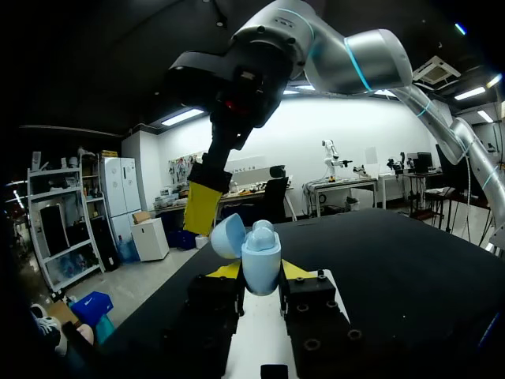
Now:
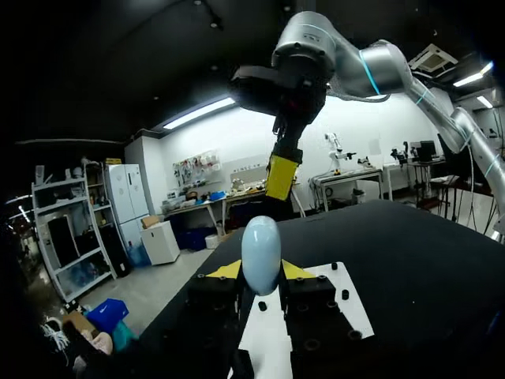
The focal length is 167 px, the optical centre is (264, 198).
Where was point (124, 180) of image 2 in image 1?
[118, 173]
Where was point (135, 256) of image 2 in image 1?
[124, 251]
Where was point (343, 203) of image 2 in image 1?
[336, 210]
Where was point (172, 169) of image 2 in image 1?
[167, 166]
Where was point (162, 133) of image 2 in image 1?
[160, 129]
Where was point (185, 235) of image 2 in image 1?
[176, 234]
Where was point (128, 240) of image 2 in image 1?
[118, 234]
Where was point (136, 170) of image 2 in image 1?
[132, 164]
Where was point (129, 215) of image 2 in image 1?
[121, 209]
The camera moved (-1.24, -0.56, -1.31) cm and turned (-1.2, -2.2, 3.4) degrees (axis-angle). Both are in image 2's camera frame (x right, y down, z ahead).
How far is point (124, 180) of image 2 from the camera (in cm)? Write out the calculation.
Same point in image 1: (118, 173)
Lens distortion: too large to triangulate
Estimated depth ≈ 229.4 cm
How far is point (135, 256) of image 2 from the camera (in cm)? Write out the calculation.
Same point in image 1: (124, 251)
Lens distortion: too large to triangulate
Estimated depth ≈ 211.7 cm
